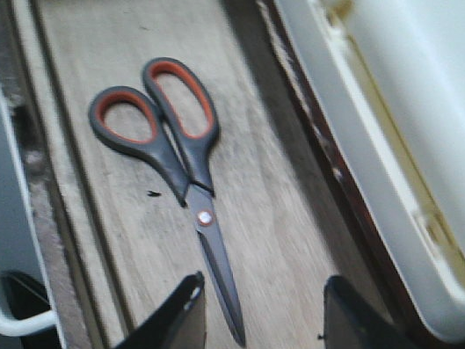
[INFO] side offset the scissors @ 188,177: 2.1 in left.
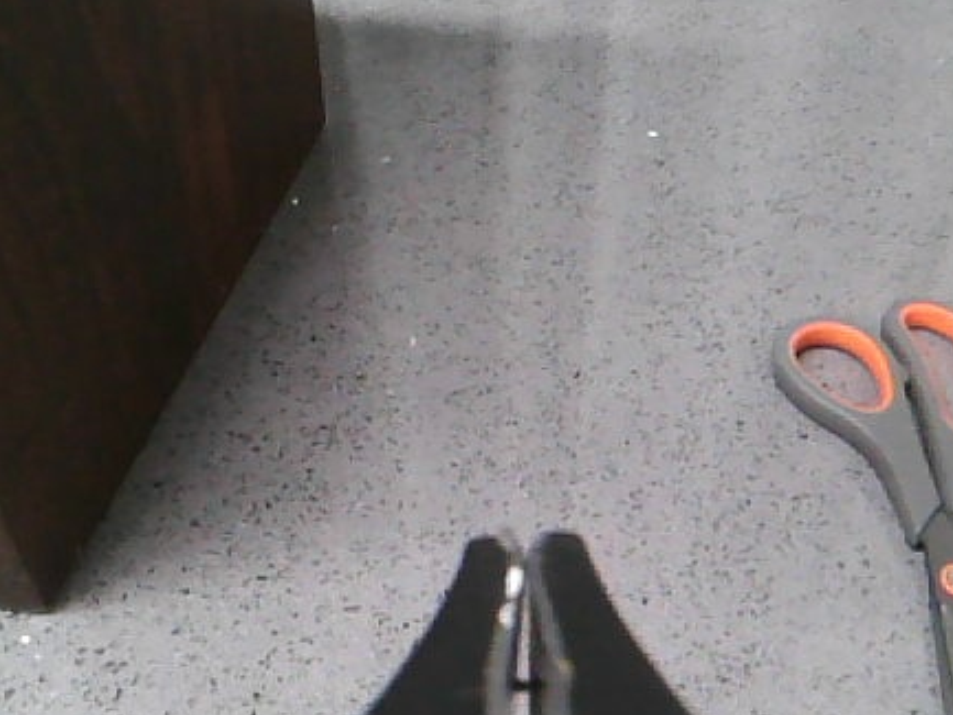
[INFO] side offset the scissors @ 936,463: 5.0 in right.
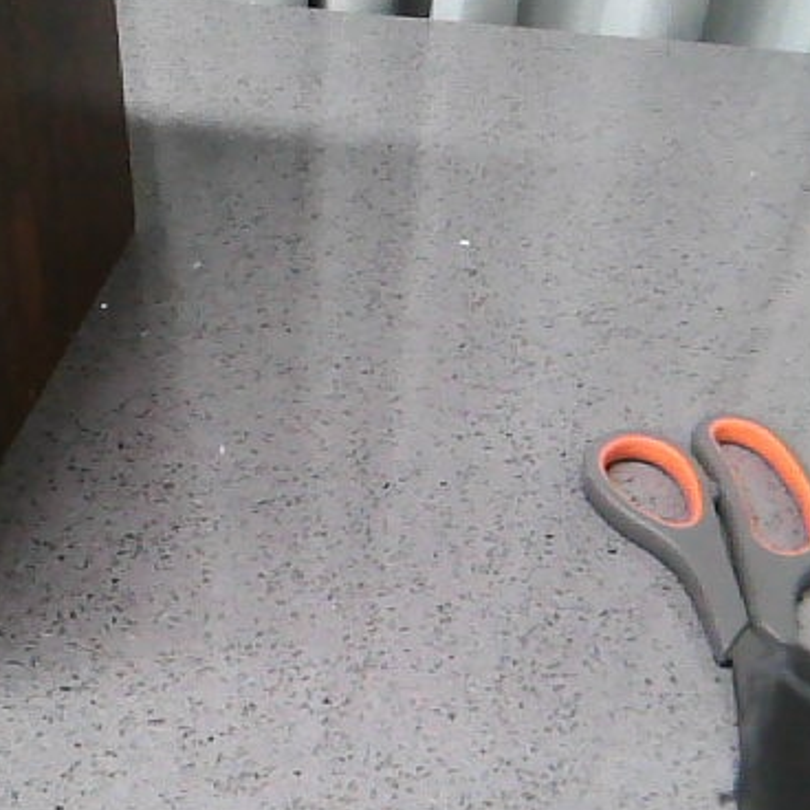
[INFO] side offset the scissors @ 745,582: 4.8 in right.
